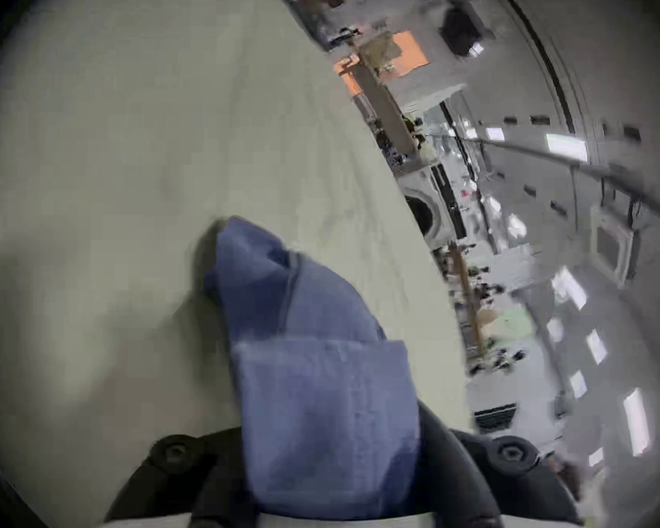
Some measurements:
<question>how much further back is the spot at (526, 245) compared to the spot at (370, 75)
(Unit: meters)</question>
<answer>4.13 meters</answer>
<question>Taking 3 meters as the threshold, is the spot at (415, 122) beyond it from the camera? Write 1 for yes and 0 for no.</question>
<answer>0</answer>
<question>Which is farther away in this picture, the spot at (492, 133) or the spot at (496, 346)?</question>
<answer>the spot at (492, 133)</answer>
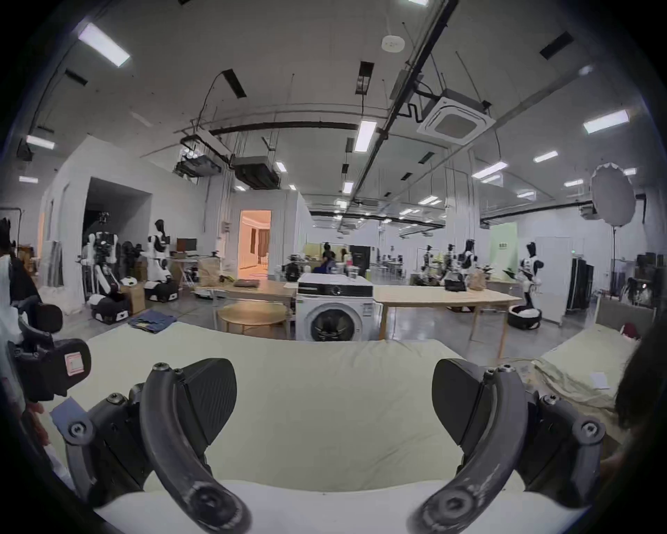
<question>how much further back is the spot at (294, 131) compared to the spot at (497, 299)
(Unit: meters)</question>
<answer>4.07 meters</answer>
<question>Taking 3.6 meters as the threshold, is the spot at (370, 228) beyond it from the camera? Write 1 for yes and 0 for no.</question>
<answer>1</answer>
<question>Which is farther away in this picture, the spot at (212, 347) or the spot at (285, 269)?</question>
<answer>the spot at (285, 269)</answer>
